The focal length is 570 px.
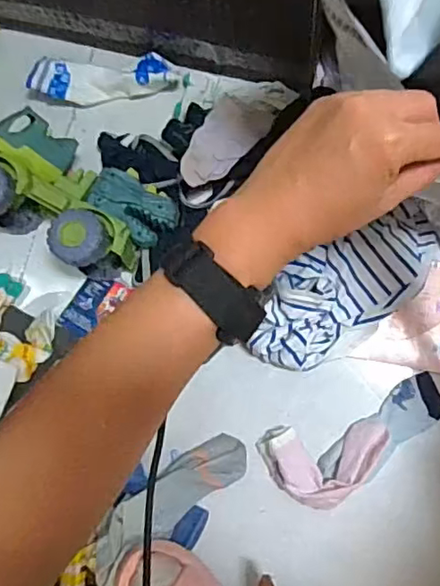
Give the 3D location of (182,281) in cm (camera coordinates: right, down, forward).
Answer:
(-1.7, -0.6, 30.4)

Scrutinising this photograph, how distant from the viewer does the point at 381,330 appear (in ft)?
2.138

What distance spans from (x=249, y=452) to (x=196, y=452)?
2.42 inches

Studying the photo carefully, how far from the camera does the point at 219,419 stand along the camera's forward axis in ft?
2.217

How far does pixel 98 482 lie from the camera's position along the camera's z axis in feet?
0.953

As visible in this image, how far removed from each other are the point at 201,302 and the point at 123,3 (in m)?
0.486

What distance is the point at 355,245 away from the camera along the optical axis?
645mm

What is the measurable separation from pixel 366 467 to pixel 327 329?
0.512ft

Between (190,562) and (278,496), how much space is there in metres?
0.118

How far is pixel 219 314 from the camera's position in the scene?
0.305m

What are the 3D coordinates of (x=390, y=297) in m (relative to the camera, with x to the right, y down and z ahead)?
(0.203, 0.005, 0.644)

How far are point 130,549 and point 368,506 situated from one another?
0.864ft

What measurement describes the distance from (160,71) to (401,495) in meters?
0.587

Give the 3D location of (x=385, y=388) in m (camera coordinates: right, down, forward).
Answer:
(0.198, 0.112, 0.650)

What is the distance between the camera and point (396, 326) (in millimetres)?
651

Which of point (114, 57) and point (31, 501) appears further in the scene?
point (114, 57)

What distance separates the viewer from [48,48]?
2.549 ft

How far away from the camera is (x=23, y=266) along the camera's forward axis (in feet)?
2.412

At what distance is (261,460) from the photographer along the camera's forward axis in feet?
2.134
